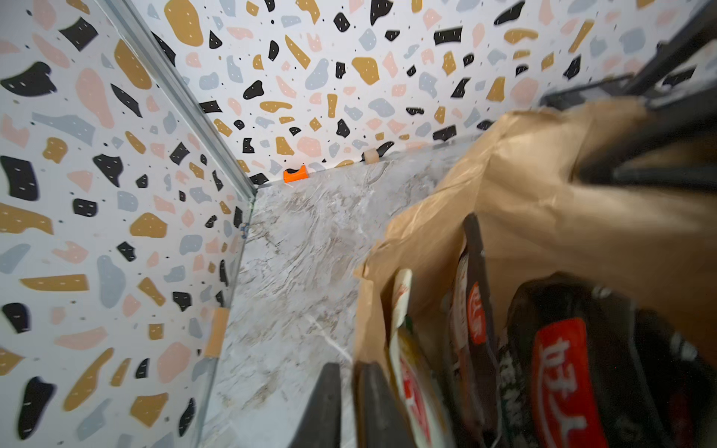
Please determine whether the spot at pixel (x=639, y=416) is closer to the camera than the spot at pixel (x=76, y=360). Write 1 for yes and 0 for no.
1

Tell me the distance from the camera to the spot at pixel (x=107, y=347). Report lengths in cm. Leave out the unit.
32

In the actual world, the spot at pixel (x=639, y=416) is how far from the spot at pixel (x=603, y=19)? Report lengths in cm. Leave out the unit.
65

